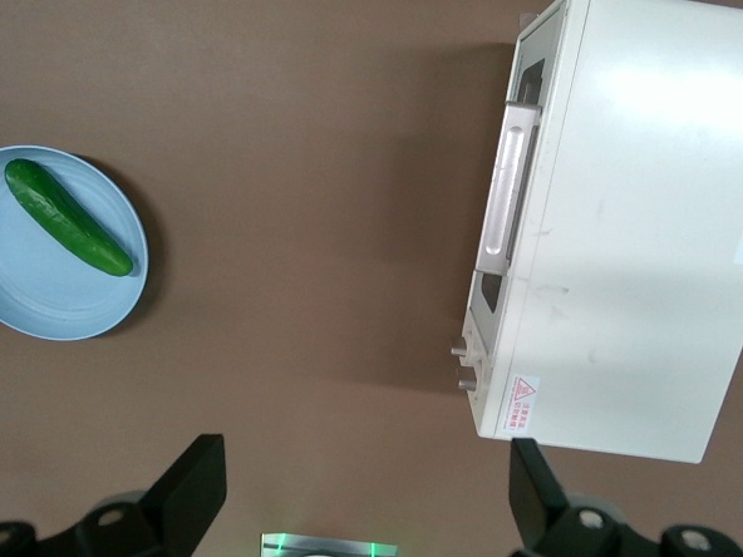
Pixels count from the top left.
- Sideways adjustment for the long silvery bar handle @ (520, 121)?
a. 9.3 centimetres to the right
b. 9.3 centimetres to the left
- a. 9.3 centimetres to the right
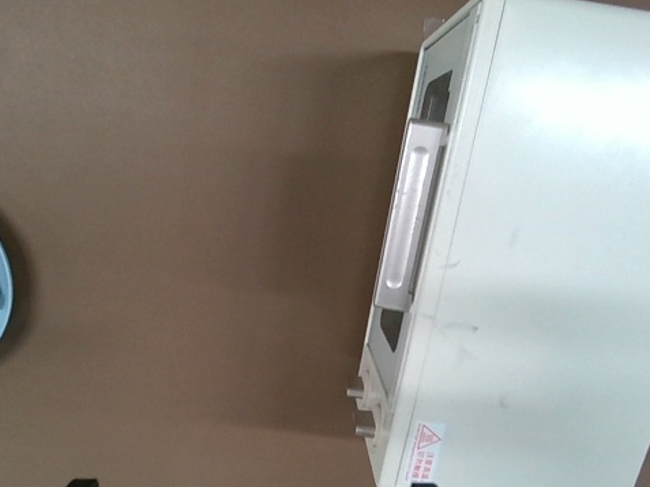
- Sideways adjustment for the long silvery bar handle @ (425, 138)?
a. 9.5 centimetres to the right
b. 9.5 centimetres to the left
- a. 9.5 centimetres to the right
